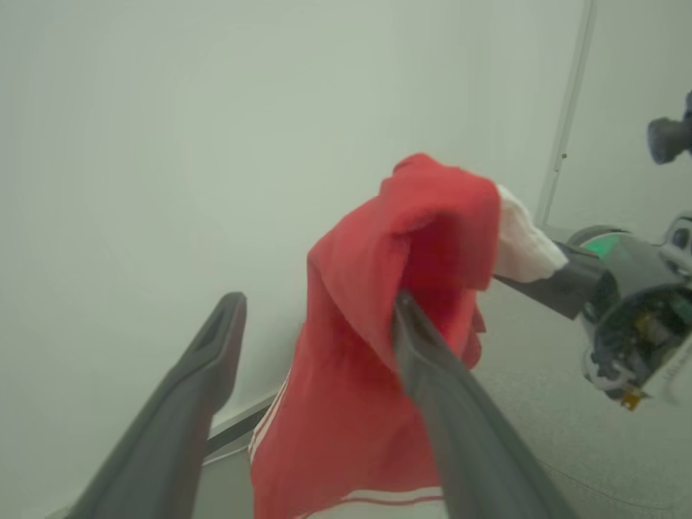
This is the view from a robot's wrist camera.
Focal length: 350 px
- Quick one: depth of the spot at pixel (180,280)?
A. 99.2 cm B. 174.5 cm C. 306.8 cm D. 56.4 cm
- D
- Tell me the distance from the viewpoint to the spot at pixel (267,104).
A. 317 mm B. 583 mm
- B
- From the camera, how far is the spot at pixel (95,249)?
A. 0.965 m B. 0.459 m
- B
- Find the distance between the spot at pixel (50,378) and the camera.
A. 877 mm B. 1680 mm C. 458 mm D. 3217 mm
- C
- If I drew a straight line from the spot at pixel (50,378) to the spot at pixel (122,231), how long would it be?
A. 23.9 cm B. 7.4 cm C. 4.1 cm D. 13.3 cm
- A
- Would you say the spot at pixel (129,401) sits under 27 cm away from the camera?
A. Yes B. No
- B
